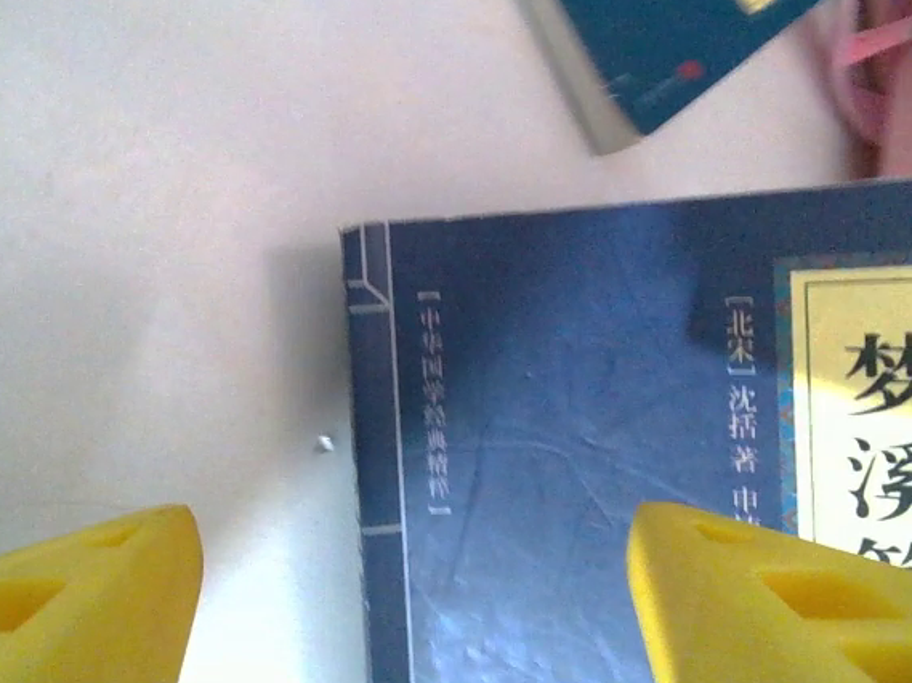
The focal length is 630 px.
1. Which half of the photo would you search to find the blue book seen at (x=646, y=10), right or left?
Right.
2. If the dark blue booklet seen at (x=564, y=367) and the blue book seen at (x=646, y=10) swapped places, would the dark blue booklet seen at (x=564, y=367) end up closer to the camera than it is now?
No.
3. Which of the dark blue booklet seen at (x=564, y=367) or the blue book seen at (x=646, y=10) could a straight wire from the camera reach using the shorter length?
The dark blue booklet.
